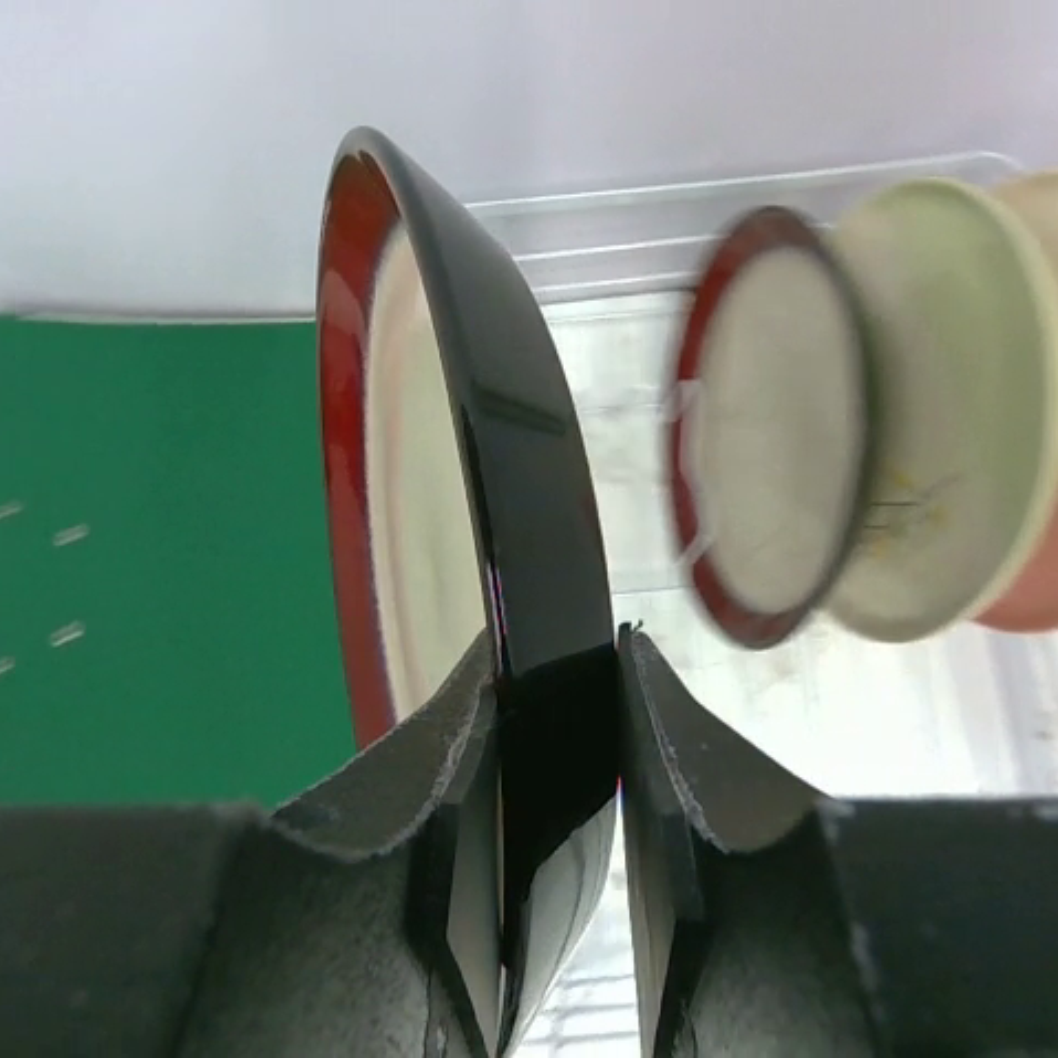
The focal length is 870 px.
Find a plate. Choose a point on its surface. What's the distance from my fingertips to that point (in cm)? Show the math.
Where the fingertips would meet: pixel (565, 650), depth ≈ 14.9 cm
Plate: pixel (970, 330), depth ≈ 35.2 cm
Forward = object depth − fingertip depth = 35.2 − 14.9 = 20.3 cm
Right of the fingertips ≈ 16.3 cm
Down from the fingertips ≈ -10.3 cm
Distance = √(forward² + right² + down²) = √(20.3² + 16.3² + (-10.3)²) = 28.0 cm
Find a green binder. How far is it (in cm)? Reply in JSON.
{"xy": [146, 654], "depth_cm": 44.3}
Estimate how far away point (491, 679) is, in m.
0.117
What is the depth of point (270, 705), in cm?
44.9
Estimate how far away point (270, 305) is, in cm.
51.8
